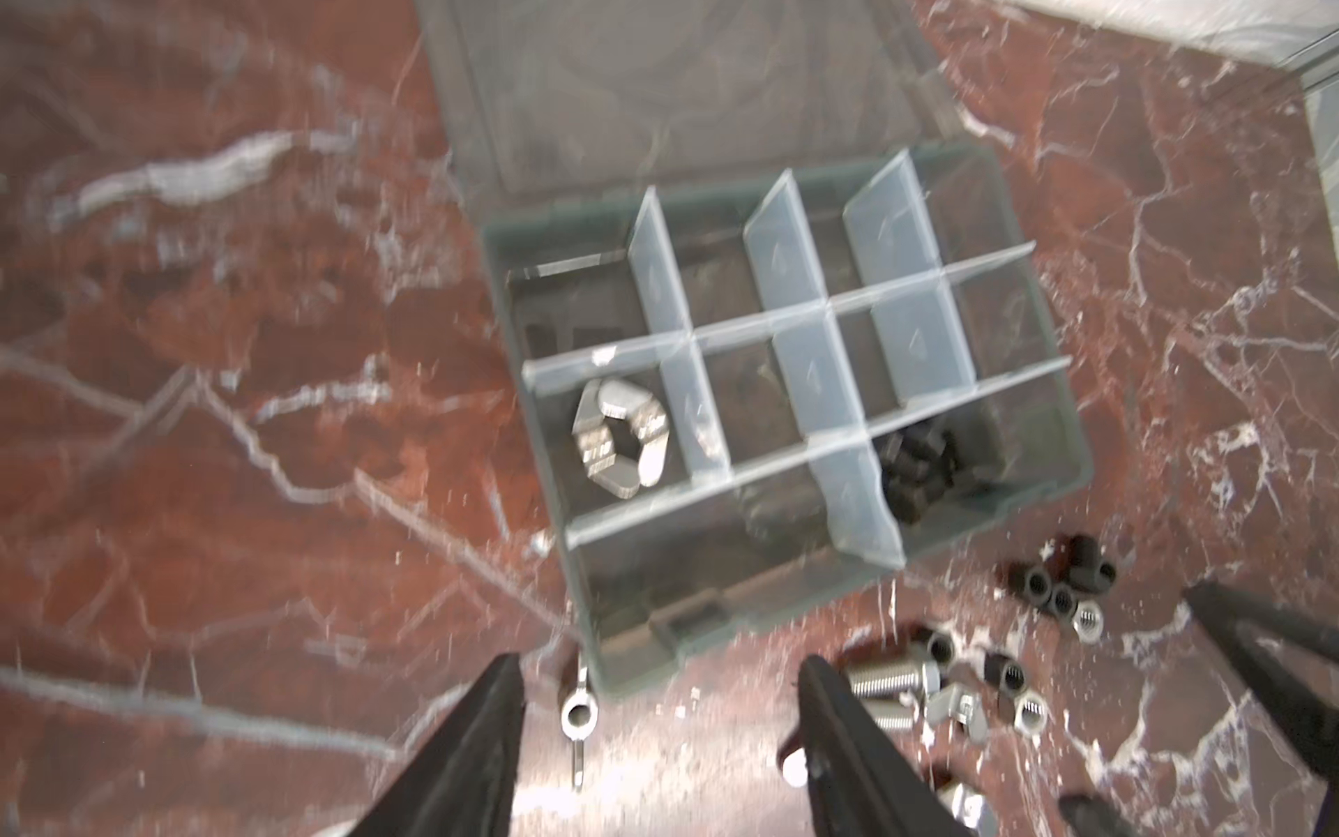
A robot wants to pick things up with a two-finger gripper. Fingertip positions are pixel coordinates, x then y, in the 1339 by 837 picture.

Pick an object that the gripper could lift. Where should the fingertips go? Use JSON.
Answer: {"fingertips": [[1038, 639], [1096, 524]]}

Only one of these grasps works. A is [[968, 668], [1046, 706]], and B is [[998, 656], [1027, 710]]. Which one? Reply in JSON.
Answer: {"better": "A", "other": "too_narrow"}

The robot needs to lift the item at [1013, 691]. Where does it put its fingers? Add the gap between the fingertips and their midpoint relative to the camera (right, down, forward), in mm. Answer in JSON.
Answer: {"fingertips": [[983, 718], [1027, 665]], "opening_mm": 46, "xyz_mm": [211, 160, 292]}

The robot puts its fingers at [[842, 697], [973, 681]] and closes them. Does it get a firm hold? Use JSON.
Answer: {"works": true}

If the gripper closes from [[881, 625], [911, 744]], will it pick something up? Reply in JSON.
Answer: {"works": true}

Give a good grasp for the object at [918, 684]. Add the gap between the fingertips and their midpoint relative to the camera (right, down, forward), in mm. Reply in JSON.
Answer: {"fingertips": [[913, 743], [932, 608]], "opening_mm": 71, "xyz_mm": [151, 142, 276]}

